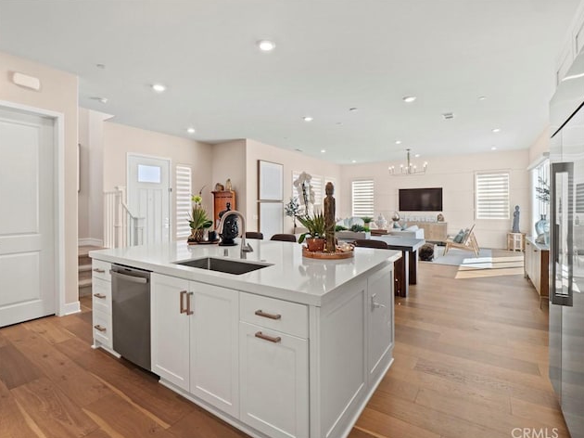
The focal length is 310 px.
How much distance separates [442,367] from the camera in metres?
2.36

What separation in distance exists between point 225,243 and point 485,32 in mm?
2951

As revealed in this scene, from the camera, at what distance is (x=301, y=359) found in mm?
1390

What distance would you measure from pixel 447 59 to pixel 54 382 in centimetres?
440

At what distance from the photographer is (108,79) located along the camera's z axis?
363 centimetres

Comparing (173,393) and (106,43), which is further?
(106,43)

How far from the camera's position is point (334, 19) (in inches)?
97.7

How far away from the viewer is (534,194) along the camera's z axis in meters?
8.06

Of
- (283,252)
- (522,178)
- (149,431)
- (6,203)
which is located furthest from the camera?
(522,178)

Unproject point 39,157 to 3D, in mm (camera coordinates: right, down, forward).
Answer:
(-2786, -679, 3374)

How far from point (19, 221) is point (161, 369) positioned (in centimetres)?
255

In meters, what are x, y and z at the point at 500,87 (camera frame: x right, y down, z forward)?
(2.62, -1.65, 3.87)

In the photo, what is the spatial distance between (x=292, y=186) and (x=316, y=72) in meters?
5.07

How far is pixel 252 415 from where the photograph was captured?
1587mm

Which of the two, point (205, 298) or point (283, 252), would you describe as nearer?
point (205, 298)

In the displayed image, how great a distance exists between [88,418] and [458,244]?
7.76 meters

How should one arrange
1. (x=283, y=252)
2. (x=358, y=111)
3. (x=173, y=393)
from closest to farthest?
(x=173, y=393), (x=283, y=252), (x=358, y=111)

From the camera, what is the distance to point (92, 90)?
13.0 feet

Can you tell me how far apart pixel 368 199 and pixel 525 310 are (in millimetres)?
7532

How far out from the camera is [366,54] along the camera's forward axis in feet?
9.99

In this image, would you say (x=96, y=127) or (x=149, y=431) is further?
(x=96, y=127)

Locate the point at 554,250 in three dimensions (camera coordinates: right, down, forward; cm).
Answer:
(141, 17, 165)

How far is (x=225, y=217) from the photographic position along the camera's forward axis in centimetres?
272
